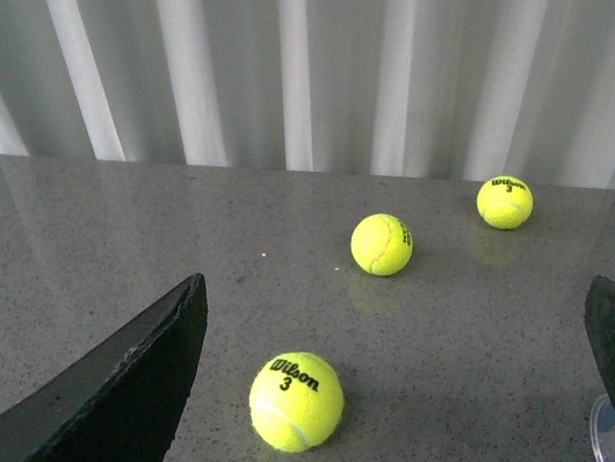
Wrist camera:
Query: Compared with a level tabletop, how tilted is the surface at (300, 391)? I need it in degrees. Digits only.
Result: 23
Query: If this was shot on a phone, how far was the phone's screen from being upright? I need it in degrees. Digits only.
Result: 35
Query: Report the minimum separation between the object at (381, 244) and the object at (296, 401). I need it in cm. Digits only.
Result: 15.4
